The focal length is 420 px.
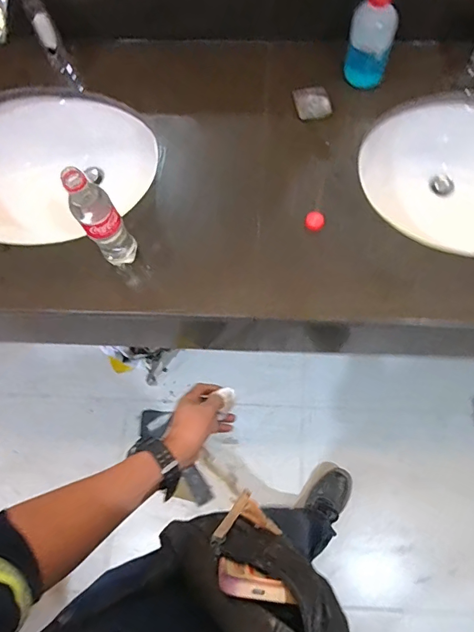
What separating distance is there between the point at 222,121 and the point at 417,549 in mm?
1317

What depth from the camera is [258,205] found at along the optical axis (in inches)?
29.43

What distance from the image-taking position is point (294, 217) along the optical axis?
28.63 inches

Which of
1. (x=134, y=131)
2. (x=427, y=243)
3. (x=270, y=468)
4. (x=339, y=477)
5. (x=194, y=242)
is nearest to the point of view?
(x=427, y=243)

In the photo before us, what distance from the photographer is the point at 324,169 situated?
2.460 feet

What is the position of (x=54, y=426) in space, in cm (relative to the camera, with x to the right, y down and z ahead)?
(-65.5, 40.6, 152.4)

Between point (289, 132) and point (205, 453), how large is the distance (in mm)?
1005

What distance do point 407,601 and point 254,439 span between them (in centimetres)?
68.5

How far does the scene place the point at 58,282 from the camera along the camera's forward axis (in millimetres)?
747

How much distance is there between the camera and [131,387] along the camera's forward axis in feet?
4.928

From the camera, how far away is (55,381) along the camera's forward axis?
1526 mm

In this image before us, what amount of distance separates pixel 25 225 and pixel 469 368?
1.392 metres

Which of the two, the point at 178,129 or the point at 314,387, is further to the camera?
the point at 314,387

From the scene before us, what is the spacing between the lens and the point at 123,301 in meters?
0.736

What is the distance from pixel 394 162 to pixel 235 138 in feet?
1.282

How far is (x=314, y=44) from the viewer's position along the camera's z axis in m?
0.823

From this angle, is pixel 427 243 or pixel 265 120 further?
pixel 265 120

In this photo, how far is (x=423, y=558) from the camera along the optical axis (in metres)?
1.219

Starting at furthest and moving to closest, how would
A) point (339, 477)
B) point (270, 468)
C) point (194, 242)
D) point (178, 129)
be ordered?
point (270, 468)
point (339, 477)
point (178, 129)
point (194, 242)

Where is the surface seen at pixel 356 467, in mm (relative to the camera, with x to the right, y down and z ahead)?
(403, 515, 1349)

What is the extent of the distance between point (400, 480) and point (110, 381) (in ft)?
3.462

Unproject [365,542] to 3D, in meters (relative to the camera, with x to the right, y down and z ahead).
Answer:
(0.416, 0.736, 1.265)
